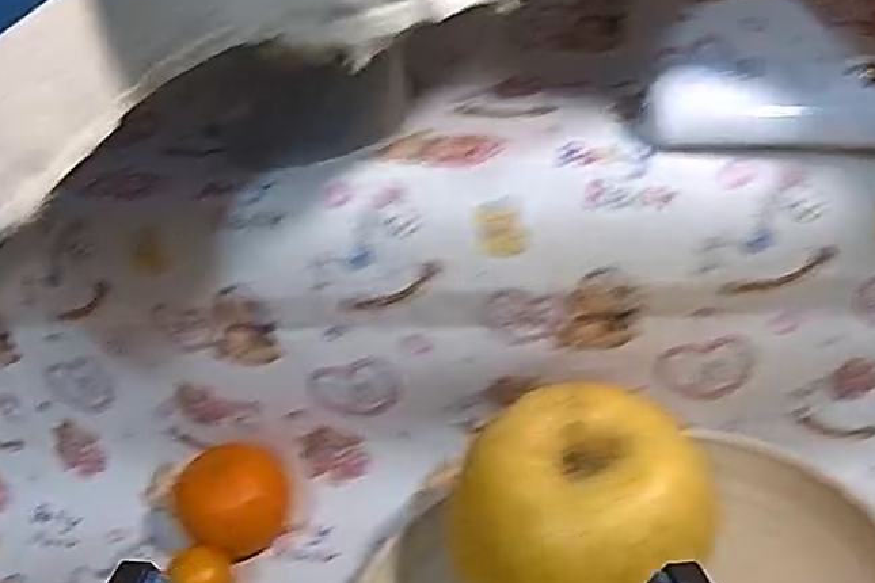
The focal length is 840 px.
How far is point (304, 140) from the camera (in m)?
0.30
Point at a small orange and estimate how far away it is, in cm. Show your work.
Position in the image: (234, 491)
Edge pixels: (194, 538), (276, 457)
Size in the image = √((276 - 194)² + (538 - 457)²) = 115 px
Physical size ≈ 4.8 cm
Distance = focal length · physical size / size in the image = 840 · 4.8 / 115 = 35.1 cm
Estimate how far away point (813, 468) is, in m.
0.28
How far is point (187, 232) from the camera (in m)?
0.30
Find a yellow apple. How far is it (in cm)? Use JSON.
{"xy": [581, 491], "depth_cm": 23.7}
